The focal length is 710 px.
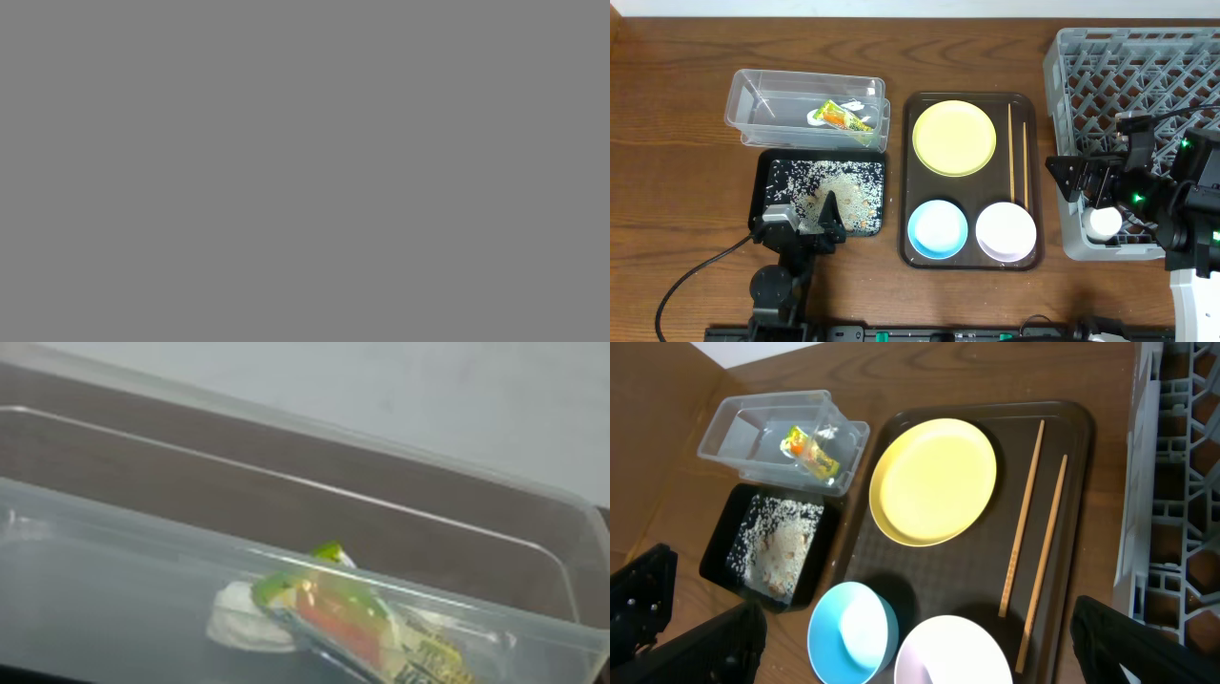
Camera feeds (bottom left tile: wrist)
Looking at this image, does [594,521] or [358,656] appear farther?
[594,521]

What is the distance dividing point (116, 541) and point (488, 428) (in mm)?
403

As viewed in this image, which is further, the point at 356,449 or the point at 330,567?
the point at 356,449

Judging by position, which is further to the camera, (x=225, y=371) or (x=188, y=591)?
(x=225, y=371)

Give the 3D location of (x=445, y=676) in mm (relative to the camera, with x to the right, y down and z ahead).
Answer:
(55, 64, 268)

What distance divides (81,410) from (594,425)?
403 mm

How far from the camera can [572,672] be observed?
0.257 metres

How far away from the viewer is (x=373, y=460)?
0.367m

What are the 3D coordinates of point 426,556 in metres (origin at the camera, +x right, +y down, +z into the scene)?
(0.067, 0.024, 0.382)

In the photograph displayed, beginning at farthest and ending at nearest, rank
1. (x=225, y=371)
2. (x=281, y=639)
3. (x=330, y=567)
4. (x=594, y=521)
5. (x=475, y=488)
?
(x=225, y=371)
(x=475, y=488)
(x=594, y=521)
(x=281, y=639)
(x=330, y=567)

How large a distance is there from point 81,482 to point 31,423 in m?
0.037

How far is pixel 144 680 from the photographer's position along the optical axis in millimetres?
298

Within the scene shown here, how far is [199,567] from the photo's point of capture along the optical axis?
0.260 metres

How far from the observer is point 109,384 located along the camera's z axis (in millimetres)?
376

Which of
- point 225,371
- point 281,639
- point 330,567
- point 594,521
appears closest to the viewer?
point 330,567

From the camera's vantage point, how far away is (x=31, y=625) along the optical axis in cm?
29.3

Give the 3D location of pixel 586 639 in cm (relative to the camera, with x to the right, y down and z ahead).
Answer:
(10.3, 4.6, 24.4)

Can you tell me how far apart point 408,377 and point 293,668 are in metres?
0.356

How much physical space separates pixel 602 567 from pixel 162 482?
229 millimetres

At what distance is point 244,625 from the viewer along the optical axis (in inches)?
10.74

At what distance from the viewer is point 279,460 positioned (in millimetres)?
377

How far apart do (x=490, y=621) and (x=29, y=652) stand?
0.186 metres

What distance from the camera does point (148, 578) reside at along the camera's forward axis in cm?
26.8
